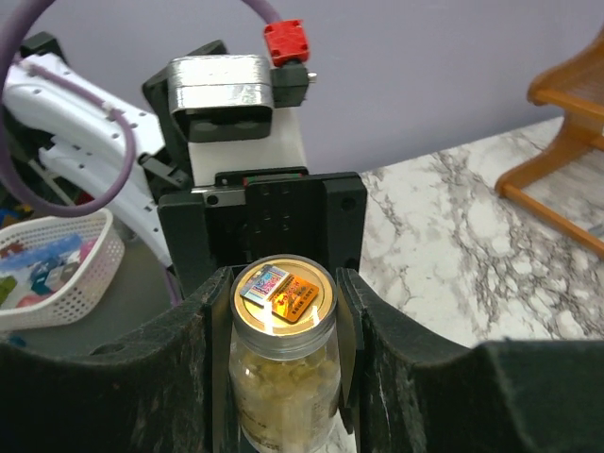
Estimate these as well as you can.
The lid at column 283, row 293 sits 13.7 centimetres from the camera.
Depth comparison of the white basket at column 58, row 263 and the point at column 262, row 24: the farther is the white basket at column 58, row 263.
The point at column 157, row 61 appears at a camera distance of 58.9 centimetres.
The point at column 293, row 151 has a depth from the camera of 19.6 centimetres.
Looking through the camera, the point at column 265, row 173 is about 19.5 centimetres away.
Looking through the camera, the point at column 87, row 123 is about 33.4 centimetres away.
